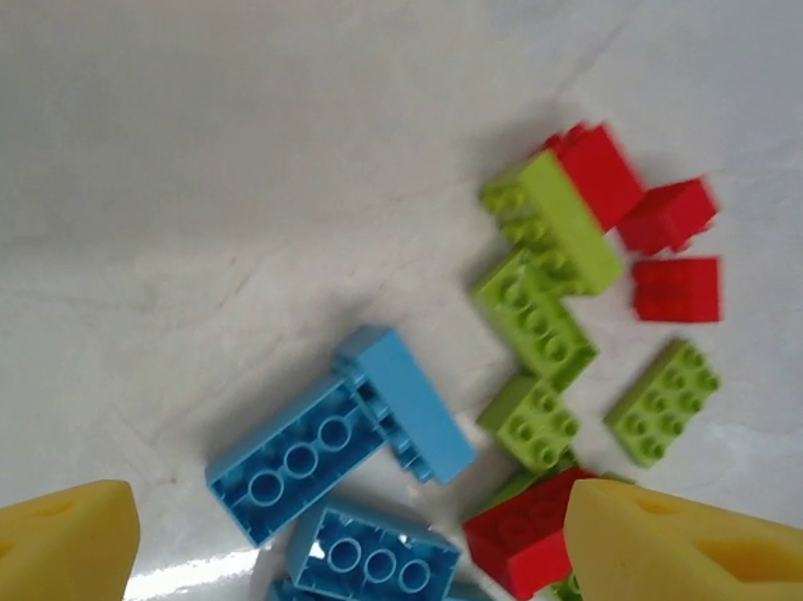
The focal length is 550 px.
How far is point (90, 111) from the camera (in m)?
0.204
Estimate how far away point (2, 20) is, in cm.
19.5
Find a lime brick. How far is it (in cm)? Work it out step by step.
Pixel: (670, 392)
Edge pixels: (637, 380), (686, 422)
Apparent size = √((686 - 637)² + (422 - 380)²) = 65 px
True size ≈ 3.4 cm
Distance = focal length × true size / apparent size = 550 × 3.4 / 65 = 28.8 cm
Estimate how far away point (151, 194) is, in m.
0.210
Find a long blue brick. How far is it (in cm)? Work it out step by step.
Pixel: (294, 457)
Edge pixels: (227, 509), (363, 408)
Apparent size = √((363 - 227)² + (509 - 408)²) = 169 px
True size ≈ 6.2 cm
Distance = focal length × true size / apparent size = 550 × 6.2 / 169 = 20.2 cm
